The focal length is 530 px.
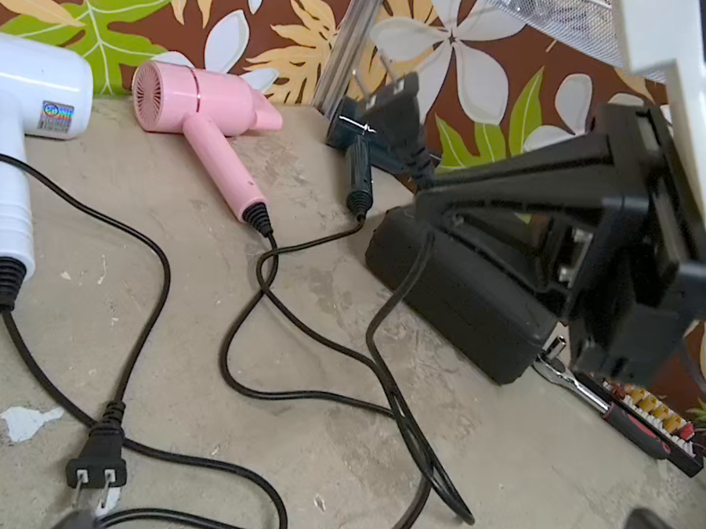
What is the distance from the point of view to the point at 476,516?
1.221 ft

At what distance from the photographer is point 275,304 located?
43.8 centimetres

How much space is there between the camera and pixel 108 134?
524 mm

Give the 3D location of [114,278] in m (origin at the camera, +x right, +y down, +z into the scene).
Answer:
(-0.173, 0.009, 0.389)

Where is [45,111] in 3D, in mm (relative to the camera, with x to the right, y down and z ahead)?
(-253, -119, 438)

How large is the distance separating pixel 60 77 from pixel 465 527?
45.4 cm

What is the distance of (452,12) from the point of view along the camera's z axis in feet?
2.43

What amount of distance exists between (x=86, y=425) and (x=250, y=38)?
22.15 inches

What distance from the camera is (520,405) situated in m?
0.49

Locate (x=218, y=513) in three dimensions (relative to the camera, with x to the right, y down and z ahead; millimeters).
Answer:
(-74, 128, 298)

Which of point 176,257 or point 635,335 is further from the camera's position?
point 176,257

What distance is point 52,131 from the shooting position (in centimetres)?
45.6

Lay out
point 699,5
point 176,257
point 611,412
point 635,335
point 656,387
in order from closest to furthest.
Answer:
1. point 699,5
2. point 635,335
3. point 176,257
4. point 611,412
5. point 656,387

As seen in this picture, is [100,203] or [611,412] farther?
[611,412]

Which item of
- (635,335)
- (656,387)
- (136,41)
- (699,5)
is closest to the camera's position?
(699,5)

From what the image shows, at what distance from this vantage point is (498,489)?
1.315ft

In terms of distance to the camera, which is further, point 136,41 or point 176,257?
point 136,41

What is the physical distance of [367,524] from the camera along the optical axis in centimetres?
33.2

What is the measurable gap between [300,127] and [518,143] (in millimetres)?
304

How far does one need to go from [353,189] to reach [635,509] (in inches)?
20.80

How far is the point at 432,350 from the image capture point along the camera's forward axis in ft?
1.61

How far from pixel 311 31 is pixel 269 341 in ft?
1.78
